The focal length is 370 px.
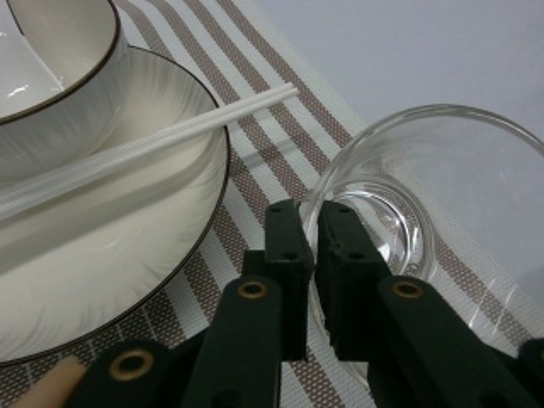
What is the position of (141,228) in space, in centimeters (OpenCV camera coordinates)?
(-6.5, 1.2, 18.5)

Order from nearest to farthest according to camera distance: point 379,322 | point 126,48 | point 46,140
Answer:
point 379,322, point 46,140, point 126,48

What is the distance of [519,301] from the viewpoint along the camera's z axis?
0.18 m

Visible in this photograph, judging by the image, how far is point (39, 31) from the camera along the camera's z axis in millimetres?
190

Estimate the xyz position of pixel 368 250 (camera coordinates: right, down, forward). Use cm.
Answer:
(2.2, 1.1, 8.3)

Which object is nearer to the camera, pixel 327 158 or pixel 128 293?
pixel 128 293

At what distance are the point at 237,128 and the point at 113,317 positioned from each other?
13.4cm

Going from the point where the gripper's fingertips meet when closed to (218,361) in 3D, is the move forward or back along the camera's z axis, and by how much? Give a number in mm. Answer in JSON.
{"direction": "back", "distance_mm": 58}

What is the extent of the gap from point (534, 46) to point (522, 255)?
0.19 m

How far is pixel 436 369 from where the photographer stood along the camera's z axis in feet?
0.17

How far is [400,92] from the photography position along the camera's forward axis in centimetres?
25.2

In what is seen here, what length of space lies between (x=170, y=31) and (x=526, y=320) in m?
0.29

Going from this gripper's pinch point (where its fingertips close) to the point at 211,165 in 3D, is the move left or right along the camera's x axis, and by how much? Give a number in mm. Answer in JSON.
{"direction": "left", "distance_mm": 41}

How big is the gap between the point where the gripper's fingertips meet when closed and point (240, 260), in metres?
0.08

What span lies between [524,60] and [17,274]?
0.36 metres

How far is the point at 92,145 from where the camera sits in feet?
0.56

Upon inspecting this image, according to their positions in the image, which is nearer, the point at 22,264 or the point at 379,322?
the point at 379,322

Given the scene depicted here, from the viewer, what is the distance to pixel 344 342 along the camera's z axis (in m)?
0.08

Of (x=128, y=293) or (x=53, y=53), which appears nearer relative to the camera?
(x=128, y=293)

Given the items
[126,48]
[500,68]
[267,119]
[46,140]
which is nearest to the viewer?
[46,140]

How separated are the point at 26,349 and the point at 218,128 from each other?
12.4 cm

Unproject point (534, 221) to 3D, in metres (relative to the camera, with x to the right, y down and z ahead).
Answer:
(0.143, 0.010, 0.197)

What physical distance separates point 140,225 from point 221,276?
4.9cm

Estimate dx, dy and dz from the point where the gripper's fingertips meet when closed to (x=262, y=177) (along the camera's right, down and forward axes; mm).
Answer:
(-16, -23, 97)

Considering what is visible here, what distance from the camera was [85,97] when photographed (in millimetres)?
148

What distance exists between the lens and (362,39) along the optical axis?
0.28 metres

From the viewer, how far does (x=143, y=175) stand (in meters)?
0.20
